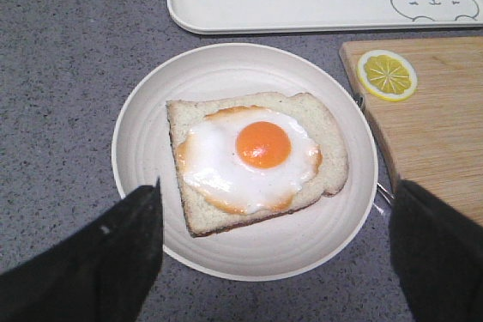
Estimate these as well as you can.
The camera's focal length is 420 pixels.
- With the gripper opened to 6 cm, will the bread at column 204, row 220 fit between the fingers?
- No.
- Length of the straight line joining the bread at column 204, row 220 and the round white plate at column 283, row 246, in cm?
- 5.9 cm.
